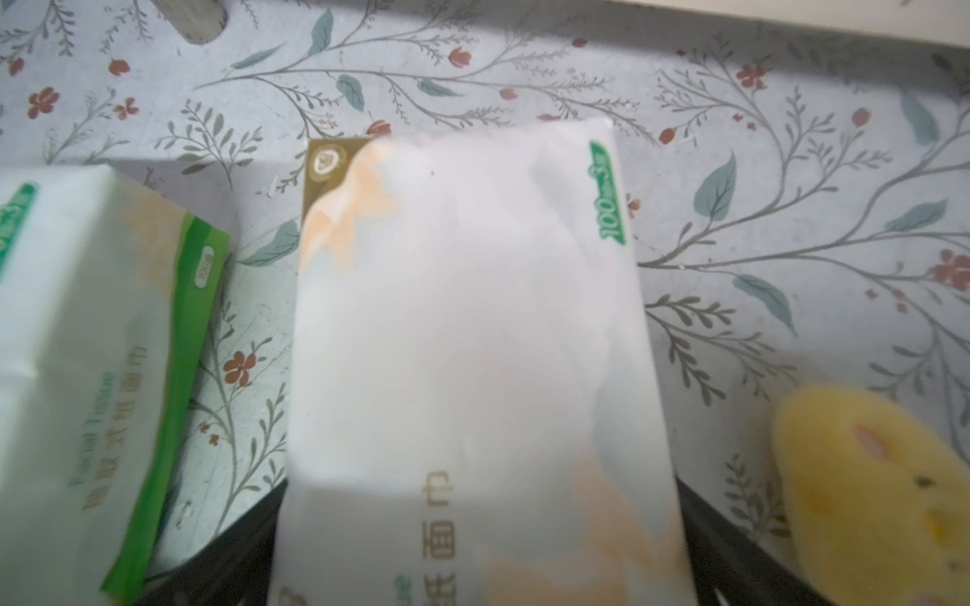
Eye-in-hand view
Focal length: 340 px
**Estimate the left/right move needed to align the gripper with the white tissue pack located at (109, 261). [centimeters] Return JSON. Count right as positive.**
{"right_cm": -11.2}

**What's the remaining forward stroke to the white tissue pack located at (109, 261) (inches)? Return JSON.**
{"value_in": 1.2}

